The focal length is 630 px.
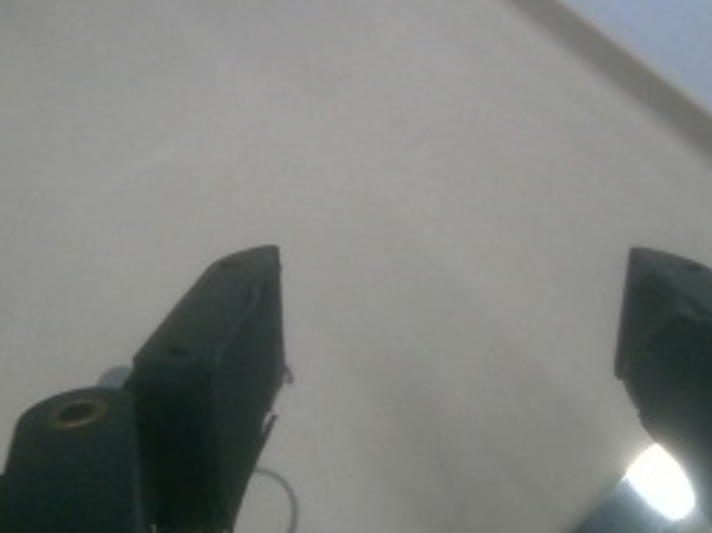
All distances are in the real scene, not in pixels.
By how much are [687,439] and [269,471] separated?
0.113 meters

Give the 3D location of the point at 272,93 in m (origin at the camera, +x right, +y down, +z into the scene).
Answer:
(-0.028, -0.059, 0.213)

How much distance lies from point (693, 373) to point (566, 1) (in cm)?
16.5

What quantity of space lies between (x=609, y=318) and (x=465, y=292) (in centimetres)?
4.1

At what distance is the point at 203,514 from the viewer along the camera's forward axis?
0.240 feet

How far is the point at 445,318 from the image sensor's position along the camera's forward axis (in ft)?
0.581

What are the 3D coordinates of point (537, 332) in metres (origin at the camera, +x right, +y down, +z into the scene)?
(0.051, 0.018, 0.173)

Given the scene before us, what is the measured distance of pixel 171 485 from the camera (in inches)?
2.84

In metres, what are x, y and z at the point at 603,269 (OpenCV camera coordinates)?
(0.072, 0.001, 0.178)

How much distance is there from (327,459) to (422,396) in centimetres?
3.0

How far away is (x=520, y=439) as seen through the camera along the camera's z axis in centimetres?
16.3

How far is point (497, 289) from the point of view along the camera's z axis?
0.586 ft

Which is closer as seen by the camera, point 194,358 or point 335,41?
point 194,358

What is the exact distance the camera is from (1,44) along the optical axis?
0.760 ft

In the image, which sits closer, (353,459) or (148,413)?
(148,413)

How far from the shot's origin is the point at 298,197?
0.196m

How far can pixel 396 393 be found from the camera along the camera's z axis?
171mm

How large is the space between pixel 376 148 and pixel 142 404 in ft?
0.473

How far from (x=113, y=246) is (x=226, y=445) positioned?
139 millimetres

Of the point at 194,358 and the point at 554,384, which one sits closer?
the point at 194,358

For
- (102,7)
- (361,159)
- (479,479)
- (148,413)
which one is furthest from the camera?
(102,7)

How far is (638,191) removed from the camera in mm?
186

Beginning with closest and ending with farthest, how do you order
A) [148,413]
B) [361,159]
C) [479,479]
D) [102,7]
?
1. [148,413]
2. [479,479]
3. [361,159]
4. [102,7]
